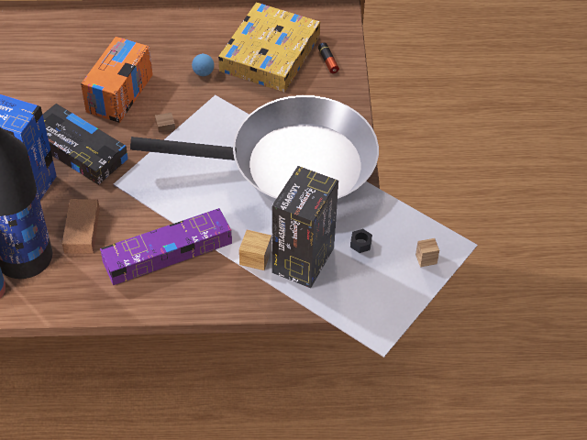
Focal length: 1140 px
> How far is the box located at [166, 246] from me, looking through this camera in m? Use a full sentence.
Along the camera's viewing axis, the box located at [166, 246] is 1.75 m out.
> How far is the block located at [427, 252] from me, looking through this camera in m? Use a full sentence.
Along the camera's viewing axis, the block located at [427, 252] is 1.75 m out.
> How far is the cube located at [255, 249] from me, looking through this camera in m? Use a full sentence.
Along the camera's viewing axis, the cube located at [255, 249] is 1.74 m out.
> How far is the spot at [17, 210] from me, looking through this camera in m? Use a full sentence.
Along the camera's viewing axis, the spot at [17, 210] is 1.63 m out.
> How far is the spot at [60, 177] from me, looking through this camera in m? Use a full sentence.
Along the camera's viewing axis, the spot at [60, 177] is 1.88 m out.
